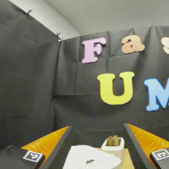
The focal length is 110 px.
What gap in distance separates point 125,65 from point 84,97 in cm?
55.8

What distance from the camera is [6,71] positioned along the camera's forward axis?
2.604 ft

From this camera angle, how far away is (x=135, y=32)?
1123 mm

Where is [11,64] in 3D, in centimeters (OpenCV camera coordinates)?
(-67.0, -19.2, 84.3)

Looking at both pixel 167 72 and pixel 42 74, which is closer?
pixel 167 72

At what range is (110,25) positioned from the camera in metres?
2.938

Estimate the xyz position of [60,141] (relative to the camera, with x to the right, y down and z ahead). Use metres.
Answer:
(-0.029, 0.074, 0.112)

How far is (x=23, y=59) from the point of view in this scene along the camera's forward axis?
987 mm

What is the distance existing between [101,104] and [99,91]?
0.508 feet

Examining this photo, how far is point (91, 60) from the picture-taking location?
1277 mm

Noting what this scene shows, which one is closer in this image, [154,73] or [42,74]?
[154,73]

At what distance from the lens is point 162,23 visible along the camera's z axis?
84.17 inches

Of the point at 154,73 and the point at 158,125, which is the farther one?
the point at 154,73

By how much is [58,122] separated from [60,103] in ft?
0.818

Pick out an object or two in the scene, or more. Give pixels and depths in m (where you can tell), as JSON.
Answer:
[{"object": "rice cooker", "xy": [90, 167]}, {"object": "chopstick holder", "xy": [114, 147], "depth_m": 0.583}]

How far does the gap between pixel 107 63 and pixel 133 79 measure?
343mm

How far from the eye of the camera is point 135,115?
35.00 inches

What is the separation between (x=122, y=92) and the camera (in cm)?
100.6
